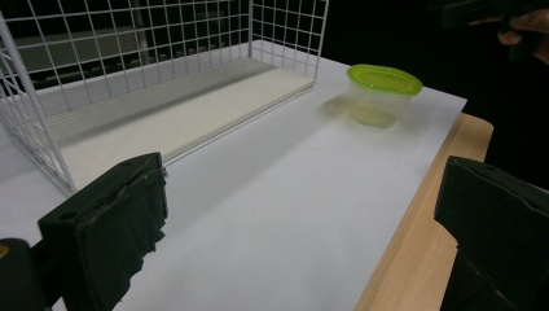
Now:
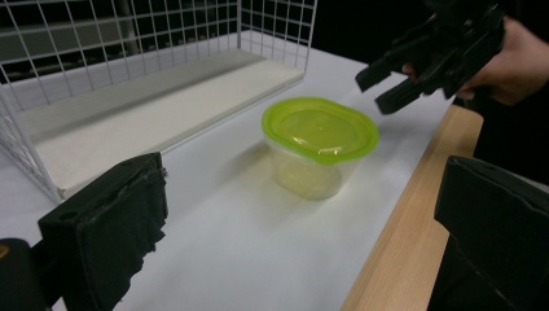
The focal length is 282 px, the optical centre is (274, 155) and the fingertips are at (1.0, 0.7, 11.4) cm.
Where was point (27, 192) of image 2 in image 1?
[50, 195]
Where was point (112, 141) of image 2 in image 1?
[129, 147]
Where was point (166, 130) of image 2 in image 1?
[180, 136]
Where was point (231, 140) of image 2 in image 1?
[243, 147]
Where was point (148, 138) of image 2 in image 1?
[162, 144]
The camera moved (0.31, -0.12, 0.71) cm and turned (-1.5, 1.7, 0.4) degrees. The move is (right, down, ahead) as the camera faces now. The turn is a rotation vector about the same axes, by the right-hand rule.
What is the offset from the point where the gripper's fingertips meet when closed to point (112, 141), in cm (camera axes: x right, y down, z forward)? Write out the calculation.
Match in image 1: (129, 147)
Lens distortion: small
Without the rotation = (129, 147) rotated by (1.5, -1.7, -0.4) degrees = (118, 140)
Parallax in x = 118 - 112 = 6 px, too small to triangulate
Estimated depth ≈ 28.6 cm
Right of the camera ≈ -16.6 cm
Down from the camera ≈ -1.4 cm
Offset = (right, down, depth) - fingertips = (-16.6, -1.4, 28.6) - (1.0, 0.7, 11.4) = (-17.6, -2.1, 17.2) cm
If I closed now, would that point be between the fingertips? no
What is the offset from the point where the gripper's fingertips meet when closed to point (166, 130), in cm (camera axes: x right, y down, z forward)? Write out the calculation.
Match in image 1: (180, 136)
Lens distortion: small
Without the rotation = (180, 136) rotated by (1.5, -1.7, -0.4) degrees = (170, 129)
Parallax in x = 170 - 166 = 4 px, too small to triangulate
Estimated depth ≈ 31.1 cm
Right of the camera = (x - centre x) · depth / focal length = (166 - 274) · 31.1 / 282 = -11.9 cm
Down from the camera = (y - centre y) · depth / focal length = (130 - 155) · 31.1 / 282 = -2.8 cm
Offset = (right, down, depth) - fingertips = (-11.9, -2.8, 31.1) - (1.0, 0.7, 11.4) = (-12.9, -3.5, 19.7) cm
If I closed now, would that point be between the fingertips? no
